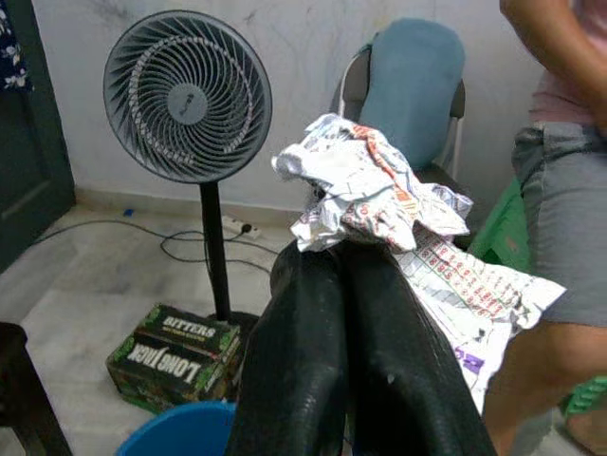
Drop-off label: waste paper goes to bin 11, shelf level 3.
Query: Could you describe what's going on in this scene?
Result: A black gripper is holding a crumpled sheet of printed paper in a room with a pale floor and a plain wall. Behind it are a standing fan, a printed box on the floor and a chair with a blue-grey cushion. A person in grey shorts is at the right, and part of a blue container shows at the bottom.
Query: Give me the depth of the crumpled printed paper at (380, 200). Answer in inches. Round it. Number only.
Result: 3
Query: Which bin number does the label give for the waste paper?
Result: The label gives bin 11 for the waste paper.
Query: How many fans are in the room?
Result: There is one fan.
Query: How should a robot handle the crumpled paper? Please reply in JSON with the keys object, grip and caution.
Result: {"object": "crumpled printed paper", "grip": "pinch a bunched part gently between the fingers", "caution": "avoid pulling on the loose flap, as it could tear"}
